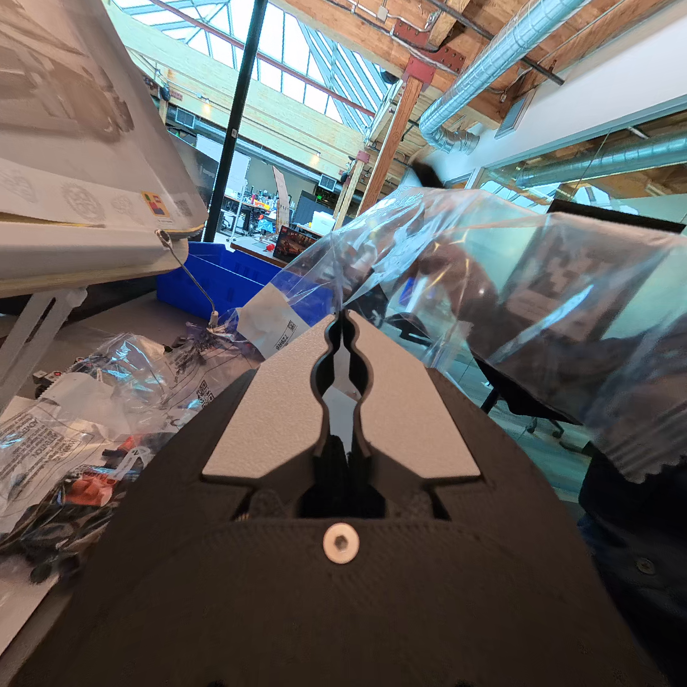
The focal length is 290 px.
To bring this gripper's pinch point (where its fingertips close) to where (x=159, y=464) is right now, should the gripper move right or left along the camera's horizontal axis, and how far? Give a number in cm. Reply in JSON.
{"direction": "left", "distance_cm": 4.2}

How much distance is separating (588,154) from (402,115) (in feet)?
6.971

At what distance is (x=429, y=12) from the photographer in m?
3.215

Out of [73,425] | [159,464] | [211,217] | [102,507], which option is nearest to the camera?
[159,464]

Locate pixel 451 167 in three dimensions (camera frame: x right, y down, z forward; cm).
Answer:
(182.8, -297.7, 486.9)

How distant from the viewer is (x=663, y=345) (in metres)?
0.122

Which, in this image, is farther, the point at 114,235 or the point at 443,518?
the point at 114,235

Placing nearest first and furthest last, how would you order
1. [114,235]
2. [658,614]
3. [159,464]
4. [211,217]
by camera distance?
1. [159,464]
2. [114,235]
3. [658,614]
4. [211,217]

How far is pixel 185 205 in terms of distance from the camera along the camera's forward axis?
0.728 feet

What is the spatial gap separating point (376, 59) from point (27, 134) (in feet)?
15.462

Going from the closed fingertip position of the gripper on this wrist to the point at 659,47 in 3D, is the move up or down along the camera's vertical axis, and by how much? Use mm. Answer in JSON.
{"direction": "up", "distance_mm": 2031}

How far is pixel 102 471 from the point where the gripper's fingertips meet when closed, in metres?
0.201

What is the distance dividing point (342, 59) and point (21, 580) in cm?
644.3

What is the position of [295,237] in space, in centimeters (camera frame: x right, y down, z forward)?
(-28.8, -63.4, 172.4)

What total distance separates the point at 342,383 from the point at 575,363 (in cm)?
11.8

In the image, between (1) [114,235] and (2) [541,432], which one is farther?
(2) [541,432]

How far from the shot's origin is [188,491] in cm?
6.1

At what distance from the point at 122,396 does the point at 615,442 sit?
357 millimetres

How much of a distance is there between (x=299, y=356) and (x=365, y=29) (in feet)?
15.894

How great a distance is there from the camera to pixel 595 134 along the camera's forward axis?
7.775 ft

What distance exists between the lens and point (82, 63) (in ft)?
0.583

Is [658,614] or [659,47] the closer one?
[658,614]

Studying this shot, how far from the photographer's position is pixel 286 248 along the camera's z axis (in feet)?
5.733

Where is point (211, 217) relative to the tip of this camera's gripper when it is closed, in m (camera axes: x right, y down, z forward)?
(-0.662, -0.619, 1.295)

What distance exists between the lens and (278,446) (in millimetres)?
70

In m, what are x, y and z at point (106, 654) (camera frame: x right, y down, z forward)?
(-0.032, 0.041, 0.038)

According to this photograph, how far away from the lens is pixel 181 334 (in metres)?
0.437
